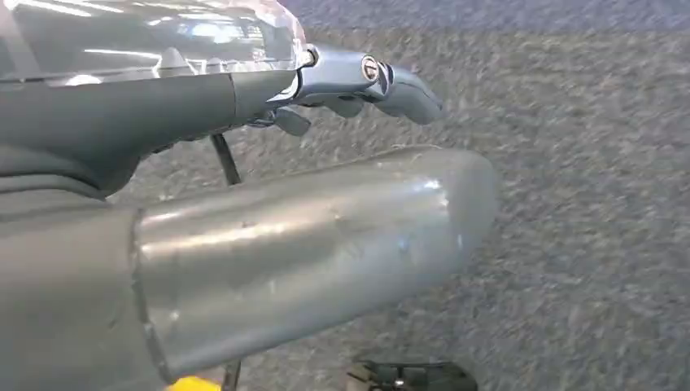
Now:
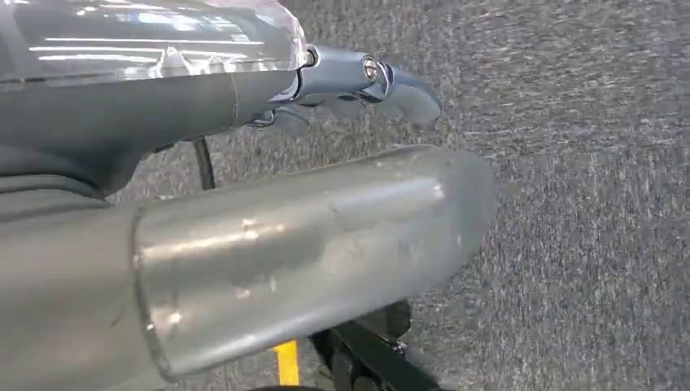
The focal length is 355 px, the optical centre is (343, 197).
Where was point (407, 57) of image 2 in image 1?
hidden
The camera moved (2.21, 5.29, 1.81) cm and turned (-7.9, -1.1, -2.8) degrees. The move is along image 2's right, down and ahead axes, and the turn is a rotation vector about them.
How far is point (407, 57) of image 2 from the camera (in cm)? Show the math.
Same point in image 1: hidden, so can't triangulate
Estimated depth ≈ 26.3 cm
